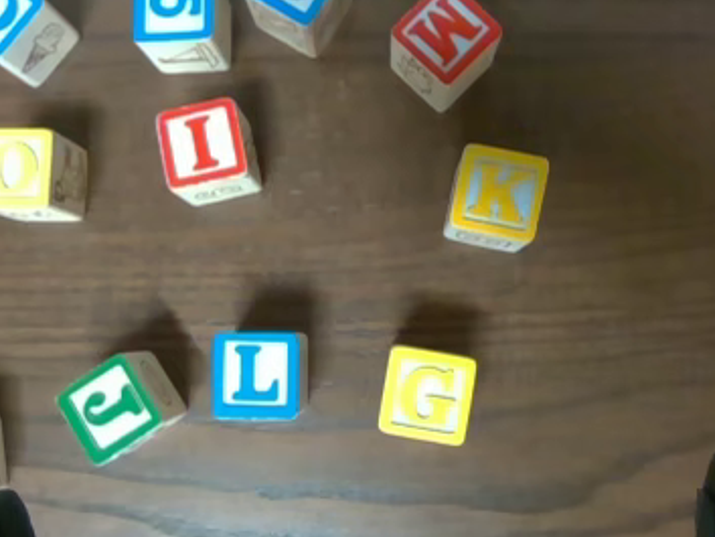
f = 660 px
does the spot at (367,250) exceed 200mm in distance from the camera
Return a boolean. True
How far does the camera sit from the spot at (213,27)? About 244mm from the camera.
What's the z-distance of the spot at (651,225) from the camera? Maybe 259mm.
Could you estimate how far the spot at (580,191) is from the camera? About 262mm.
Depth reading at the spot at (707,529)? Depth: 94mm.
